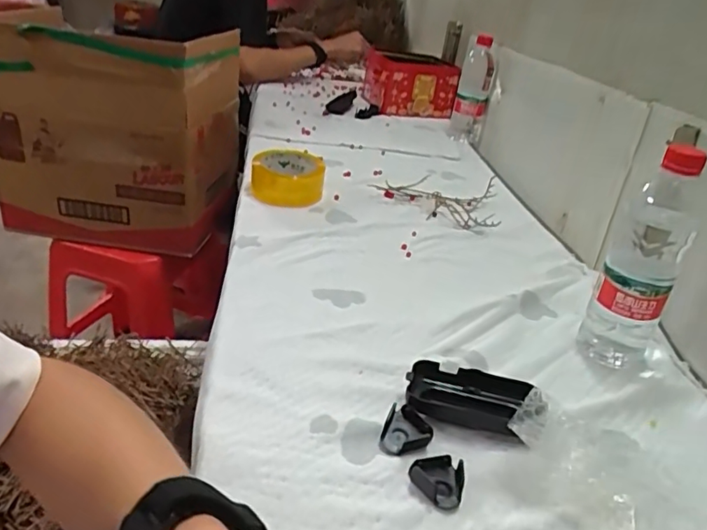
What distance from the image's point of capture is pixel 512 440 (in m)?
0.44

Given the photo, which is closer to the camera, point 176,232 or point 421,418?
point 421,418

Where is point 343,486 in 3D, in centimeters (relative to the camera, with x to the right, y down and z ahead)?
(-0.7, 15.4, 39.5)

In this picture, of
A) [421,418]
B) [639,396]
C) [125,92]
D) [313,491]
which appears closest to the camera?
[313,491]

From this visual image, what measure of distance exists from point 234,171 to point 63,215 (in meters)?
0.41

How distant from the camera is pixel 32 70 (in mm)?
1069

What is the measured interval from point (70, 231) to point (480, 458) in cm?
110.4

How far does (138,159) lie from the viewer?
111.9 centimetres

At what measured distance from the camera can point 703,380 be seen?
0.57 metres

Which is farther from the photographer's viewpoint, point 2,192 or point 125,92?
point 2,192

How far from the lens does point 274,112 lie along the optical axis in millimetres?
1290

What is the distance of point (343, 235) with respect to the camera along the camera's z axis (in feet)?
2.48

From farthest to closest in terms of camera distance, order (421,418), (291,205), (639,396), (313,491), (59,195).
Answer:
(59,195) > (291,205) > (639,396) > (421,418) > (313,491)

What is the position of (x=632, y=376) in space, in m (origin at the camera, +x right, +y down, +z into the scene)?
(0.271, 0.108, 0.549)

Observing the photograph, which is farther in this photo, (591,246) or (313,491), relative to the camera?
(591,246)

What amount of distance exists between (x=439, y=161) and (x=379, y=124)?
0.24 m

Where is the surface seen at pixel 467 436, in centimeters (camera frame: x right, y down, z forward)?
(9.0, 13.5, 44.7)

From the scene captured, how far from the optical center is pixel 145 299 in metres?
1.27

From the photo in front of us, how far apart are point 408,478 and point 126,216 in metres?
0.97

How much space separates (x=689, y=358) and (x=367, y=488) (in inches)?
15.40

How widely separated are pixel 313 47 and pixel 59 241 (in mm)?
861

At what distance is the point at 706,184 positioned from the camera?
0.52m

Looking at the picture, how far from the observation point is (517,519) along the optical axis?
0.39 m
